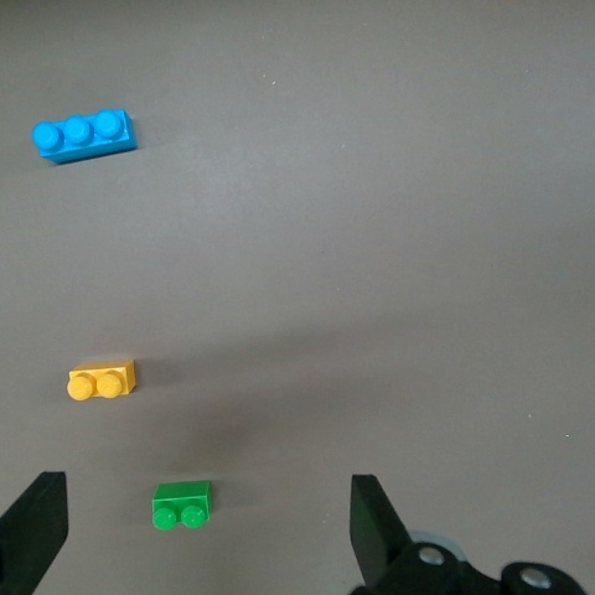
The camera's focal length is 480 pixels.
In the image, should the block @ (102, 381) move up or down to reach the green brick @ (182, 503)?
Down
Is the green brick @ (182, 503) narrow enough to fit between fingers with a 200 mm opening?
Yes
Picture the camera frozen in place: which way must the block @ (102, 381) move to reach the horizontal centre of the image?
Right
